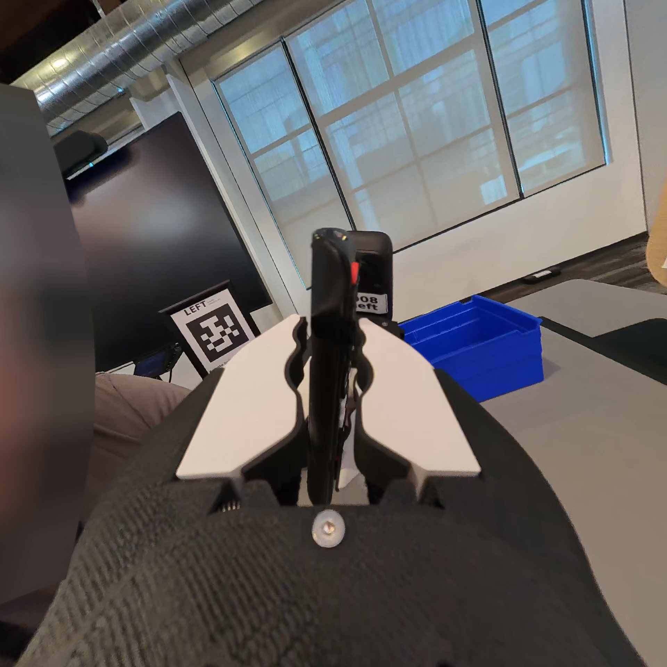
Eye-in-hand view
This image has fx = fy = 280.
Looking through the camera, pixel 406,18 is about 7.6 ft away.
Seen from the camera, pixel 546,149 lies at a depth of 8.3 ft.
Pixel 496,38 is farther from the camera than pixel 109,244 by 2.7 ft.
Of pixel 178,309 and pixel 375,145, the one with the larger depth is pixel 375,145.
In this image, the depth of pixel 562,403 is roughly 1.2 ft.
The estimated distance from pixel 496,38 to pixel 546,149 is 3.2 ft.
